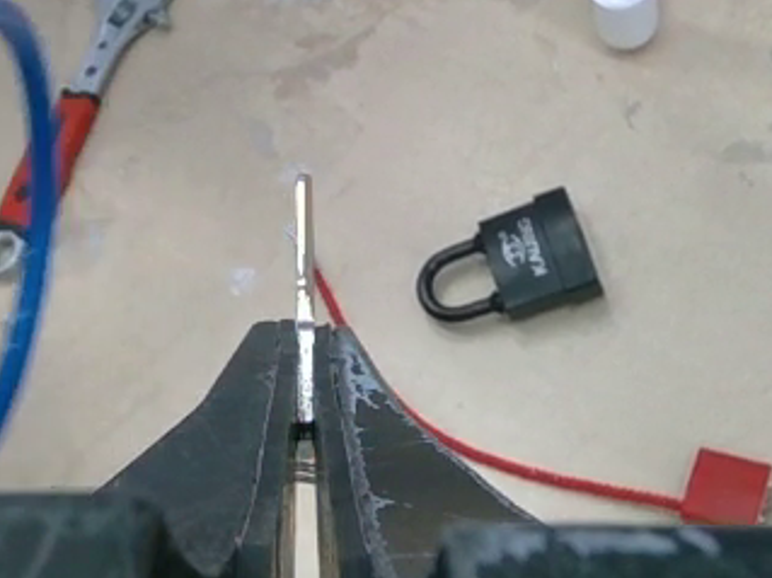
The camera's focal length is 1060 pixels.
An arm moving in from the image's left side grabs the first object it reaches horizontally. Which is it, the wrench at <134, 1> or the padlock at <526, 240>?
The wrench

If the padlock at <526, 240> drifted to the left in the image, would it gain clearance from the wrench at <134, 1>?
No

